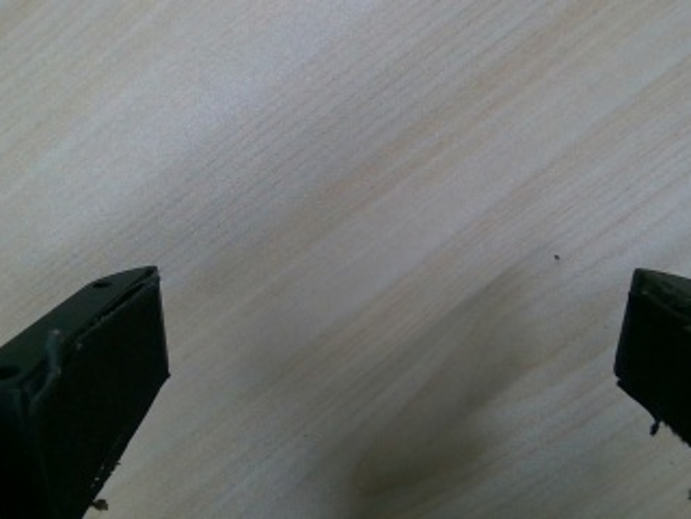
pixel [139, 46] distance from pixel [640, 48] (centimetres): 13
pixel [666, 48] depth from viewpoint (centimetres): 12
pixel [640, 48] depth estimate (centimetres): 12
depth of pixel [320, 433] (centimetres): 12
